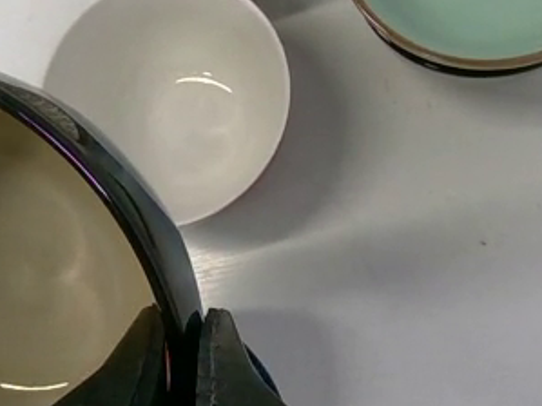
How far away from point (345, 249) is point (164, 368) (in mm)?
244

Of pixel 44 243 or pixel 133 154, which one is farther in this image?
pixel 133 154

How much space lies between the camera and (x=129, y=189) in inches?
5.30

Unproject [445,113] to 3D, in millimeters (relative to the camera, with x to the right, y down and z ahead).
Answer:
(83, -43, 352)

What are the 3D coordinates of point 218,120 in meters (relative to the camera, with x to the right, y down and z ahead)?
(-0.027, -0.041, 0.363)

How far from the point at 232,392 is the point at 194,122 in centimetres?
28.0

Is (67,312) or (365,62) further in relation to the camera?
(365,62)

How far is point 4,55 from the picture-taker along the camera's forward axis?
39.8 centimetres

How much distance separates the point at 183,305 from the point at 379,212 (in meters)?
0.226

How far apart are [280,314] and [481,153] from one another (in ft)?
0.401

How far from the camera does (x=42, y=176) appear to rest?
0.176 m

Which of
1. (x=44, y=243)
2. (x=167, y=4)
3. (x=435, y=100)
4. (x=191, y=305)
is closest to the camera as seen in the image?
(x=191, y=305)

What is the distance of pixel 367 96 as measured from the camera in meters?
0.359

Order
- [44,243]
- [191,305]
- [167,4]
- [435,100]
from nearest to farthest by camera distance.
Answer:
[191,305], [44,243], [167,4], [435,100]

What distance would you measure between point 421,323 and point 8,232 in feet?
0.701

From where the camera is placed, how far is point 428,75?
14.02 inches

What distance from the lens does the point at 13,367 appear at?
0.187 meters

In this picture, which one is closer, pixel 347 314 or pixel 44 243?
pixel 44 243

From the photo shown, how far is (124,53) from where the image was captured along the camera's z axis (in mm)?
344

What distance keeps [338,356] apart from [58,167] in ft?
0.673

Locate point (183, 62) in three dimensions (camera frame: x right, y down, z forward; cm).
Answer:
(-4.4, -6.9, 35.5)

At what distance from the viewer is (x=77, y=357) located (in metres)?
0.186

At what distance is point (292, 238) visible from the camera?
35.4 cm
